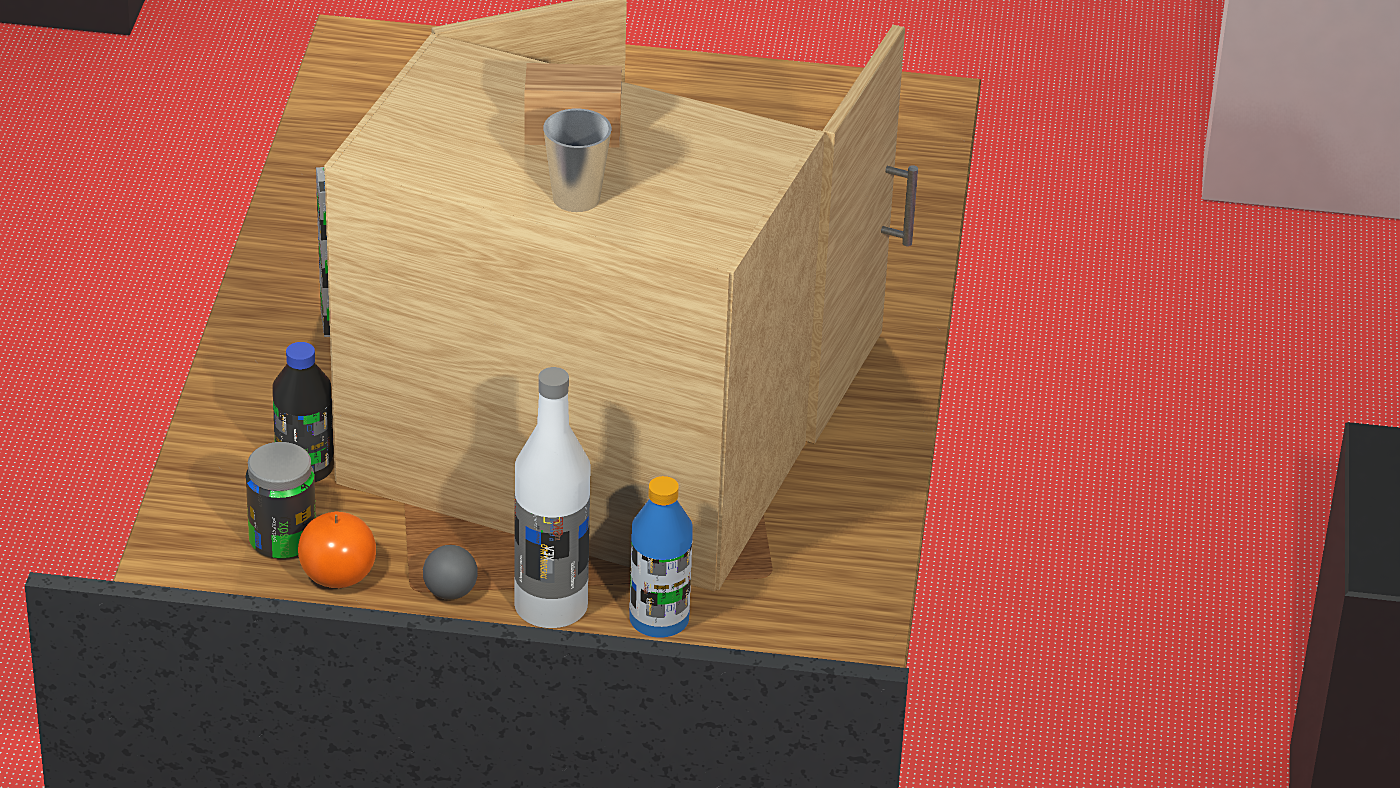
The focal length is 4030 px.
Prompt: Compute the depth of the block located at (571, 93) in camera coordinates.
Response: roughly 13.3 feet

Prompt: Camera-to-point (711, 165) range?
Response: roughly 13.3 feet

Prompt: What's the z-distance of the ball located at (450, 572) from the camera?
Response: roughly 13.5 feet

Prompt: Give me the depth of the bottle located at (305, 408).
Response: roughly 13.9 feet

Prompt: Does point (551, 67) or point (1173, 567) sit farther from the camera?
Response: point (1173, 567)

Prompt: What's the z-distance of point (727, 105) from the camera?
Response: roughly 16.0 feet

